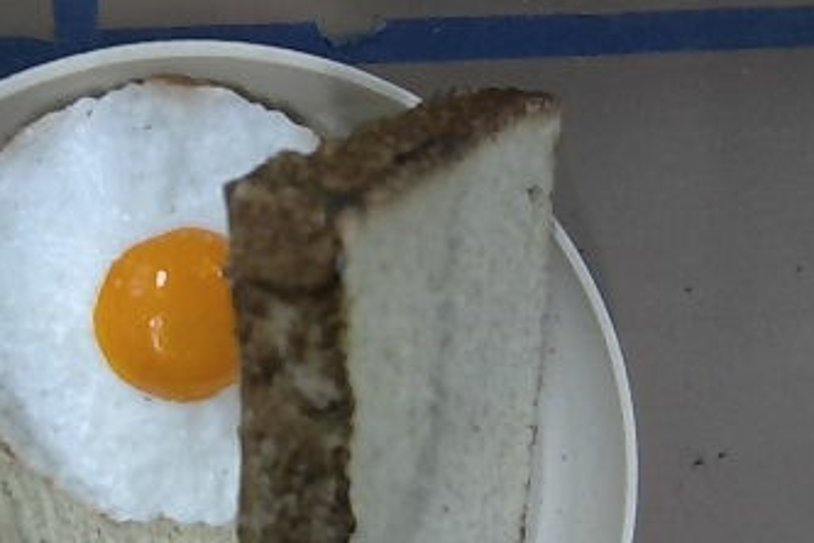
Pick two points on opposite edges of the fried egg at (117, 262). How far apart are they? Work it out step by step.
True size ≈ 8.6 cm
Opposite edges: (67, 490), (158, 79)
Size in pixels = √((158 - 67)² + (490 - 79)²) = 421 px
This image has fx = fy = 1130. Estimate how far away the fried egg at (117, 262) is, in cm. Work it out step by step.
Depth = focal length × true size / size in pixels = 1130 × 8.6 / 421 = 23.1 cm
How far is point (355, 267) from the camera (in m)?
0.143
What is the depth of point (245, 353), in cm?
14.8
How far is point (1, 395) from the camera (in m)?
0.228
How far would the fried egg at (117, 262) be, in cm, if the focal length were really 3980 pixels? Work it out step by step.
Depth = focal length × true size / size in pixels = 3980 × 8.6 / 421 = 81.3 cm
